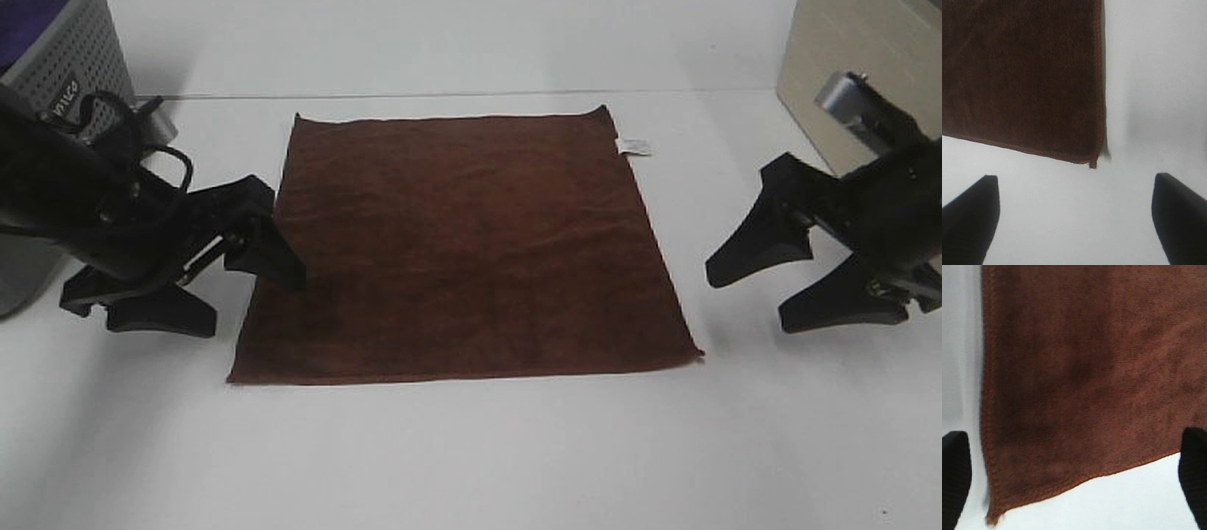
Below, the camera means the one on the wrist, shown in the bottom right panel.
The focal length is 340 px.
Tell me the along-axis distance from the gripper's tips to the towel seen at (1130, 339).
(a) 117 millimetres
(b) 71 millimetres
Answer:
b
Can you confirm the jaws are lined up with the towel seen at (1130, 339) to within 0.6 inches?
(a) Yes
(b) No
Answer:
b
